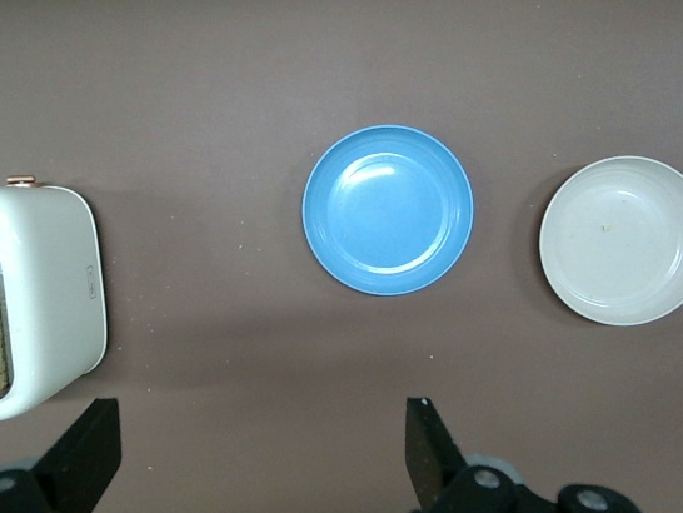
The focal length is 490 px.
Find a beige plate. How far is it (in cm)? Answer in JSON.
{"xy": [617, 240], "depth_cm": 57.3}
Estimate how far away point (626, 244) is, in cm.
57.3
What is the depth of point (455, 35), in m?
0.579
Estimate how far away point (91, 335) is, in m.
0.553
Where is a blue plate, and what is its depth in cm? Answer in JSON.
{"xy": [389, 210], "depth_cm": 58.2}
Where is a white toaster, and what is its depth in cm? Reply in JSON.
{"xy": [46, 294], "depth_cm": 46.3}
